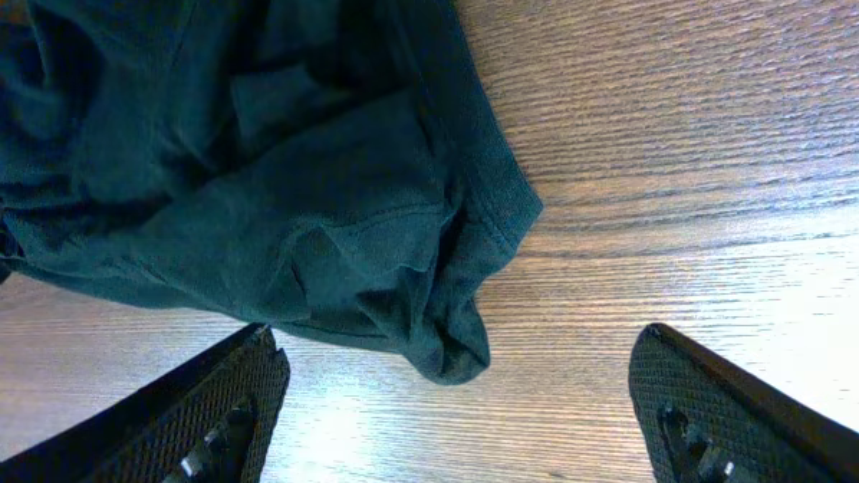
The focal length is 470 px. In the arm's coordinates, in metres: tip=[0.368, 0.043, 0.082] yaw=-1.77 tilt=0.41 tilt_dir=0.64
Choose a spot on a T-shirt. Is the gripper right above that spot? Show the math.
T-shirt: at (260, 174)
Going straight down, the gripper lands at: (530, 289)
Error right in the image ≈ -0.109 m
Error up in the image ≈ 0.043 m
Image right, in the arm's axes = (cos(yaw), sin(yaw)) = (cos(-1.77), sin(-1.77)) = (-0.198, -0.980)
Image up, in the arm's axes = (-sin(yaw), cos(yaw)) = (0.980, -0.198)
Move = error right * image right + error up * image up = -0.109 * (-0.198, -0.980) + 0.043 * (0.980, -0.198) = (0.064, 0.098) m
New position = tip + move = (0.368, 0.043) + (0.064, 0.098) = (0.432, 0.141) m
Distance to move = sqrt(0.064^2 + 0.098^2) = 0.117 m
Lined up (within 0.02 m)? 0.117 >= 0.02, so no
